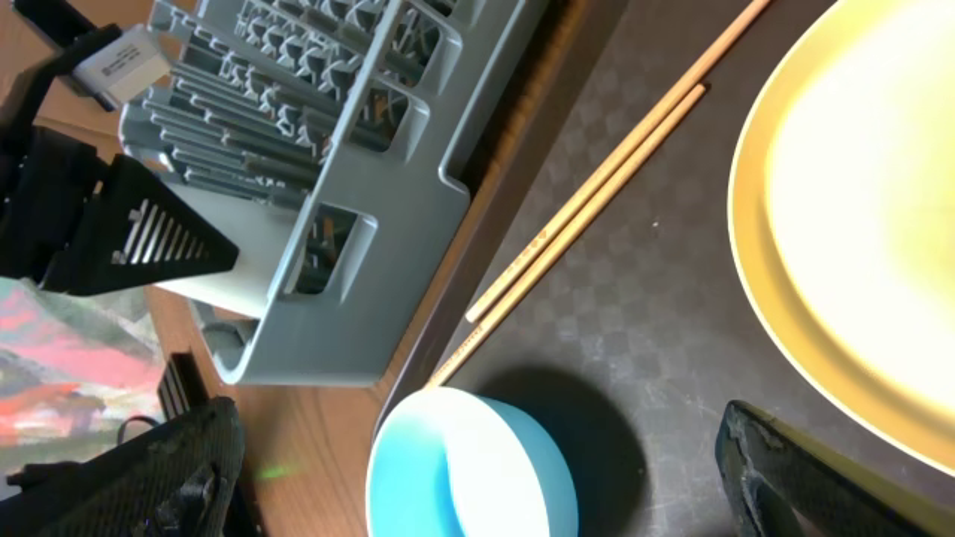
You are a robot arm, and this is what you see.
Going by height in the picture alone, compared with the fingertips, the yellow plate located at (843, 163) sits higher.
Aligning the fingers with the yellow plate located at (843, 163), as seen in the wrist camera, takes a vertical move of 3.1 cm up.
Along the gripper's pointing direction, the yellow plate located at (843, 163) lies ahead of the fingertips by 11.1 cm.
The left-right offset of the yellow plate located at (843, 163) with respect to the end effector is 14.0 cm right.
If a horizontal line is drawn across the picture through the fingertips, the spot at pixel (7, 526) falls below it.
